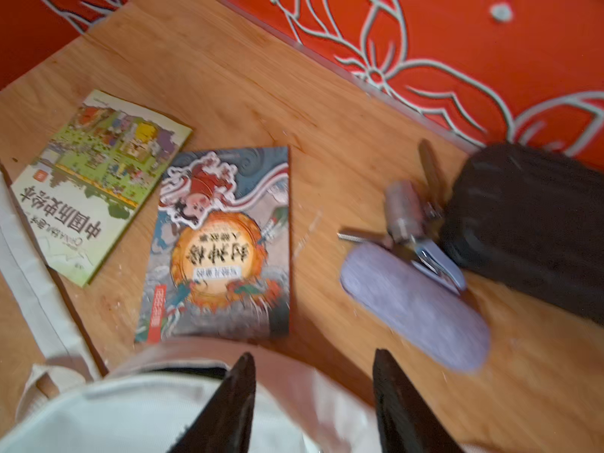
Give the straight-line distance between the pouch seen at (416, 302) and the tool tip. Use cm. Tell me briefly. 19.4 centimetres in a straight line.
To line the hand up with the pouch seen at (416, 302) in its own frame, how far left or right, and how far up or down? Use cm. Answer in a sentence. You'd move 10.5 centimetres to the right and 9.9 centimetres down.
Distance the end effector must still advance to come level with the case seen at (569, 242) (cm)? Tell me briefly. About 14.1 centimetres.
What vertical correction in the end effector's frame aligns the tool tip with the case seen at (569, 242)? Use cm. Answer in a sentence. In the gripper's frame, the vertical correction needed to align with the case seen at (569, 242) is 3.9 centimetres down.
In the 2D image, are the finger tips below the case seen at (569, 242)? Yes.
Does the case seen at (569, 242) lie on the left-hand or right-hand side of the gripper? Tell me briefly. Going by the photo, right.
